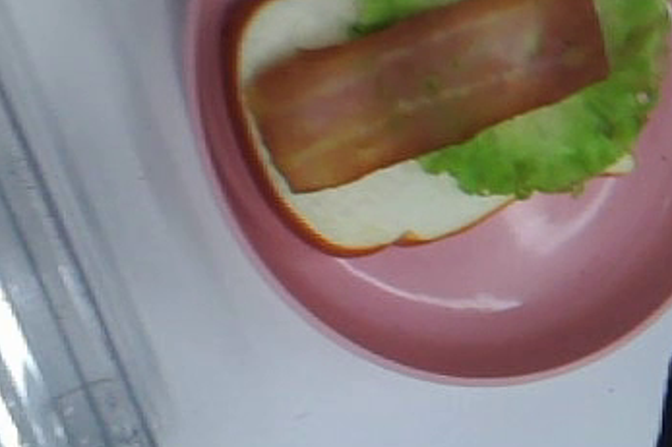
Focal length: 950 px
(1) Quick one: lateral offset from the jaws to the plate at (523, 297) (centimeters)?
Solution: Right 8.6 cm.
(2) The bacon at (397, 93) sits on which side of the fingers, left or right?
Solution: Right.
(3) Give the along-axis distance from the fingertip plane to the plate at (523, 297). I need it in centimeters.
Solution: 21.5 cm.
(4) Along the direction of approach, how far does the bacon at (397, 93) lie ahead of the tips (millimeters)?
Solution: 200 mm.
